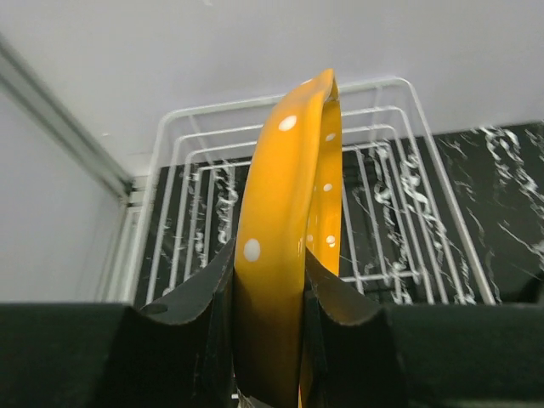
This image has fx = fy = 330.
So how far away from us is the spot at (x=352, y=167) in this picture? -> 47 centimeters
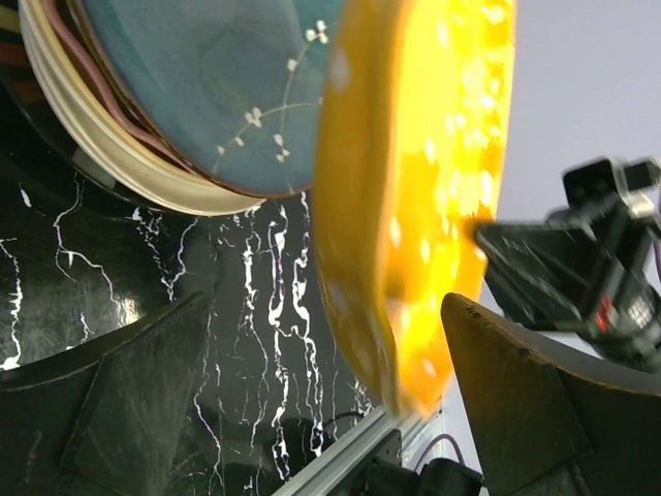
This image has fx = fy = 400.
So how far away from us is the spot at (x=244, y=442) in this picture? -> 37 centimeters
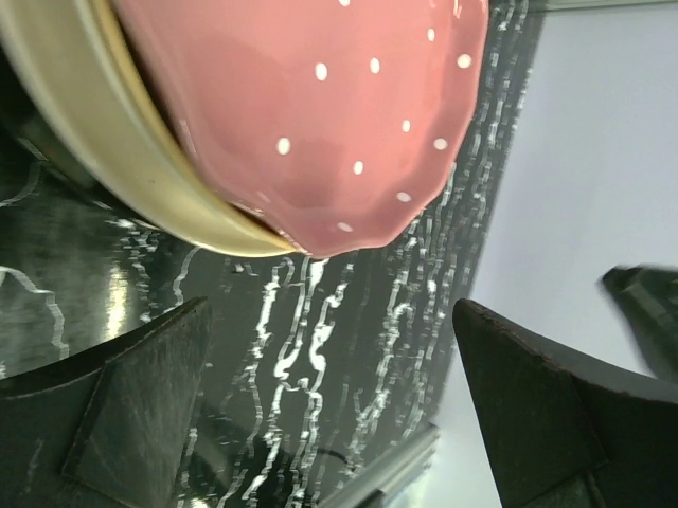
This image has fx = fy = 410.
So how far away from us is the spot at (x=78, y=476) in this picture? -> 7 centimeters
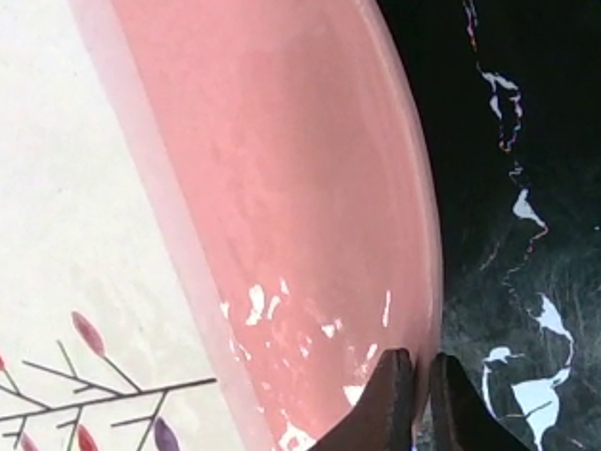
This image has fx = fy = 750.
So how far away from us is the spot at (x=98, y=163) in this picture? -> 19 centimeters
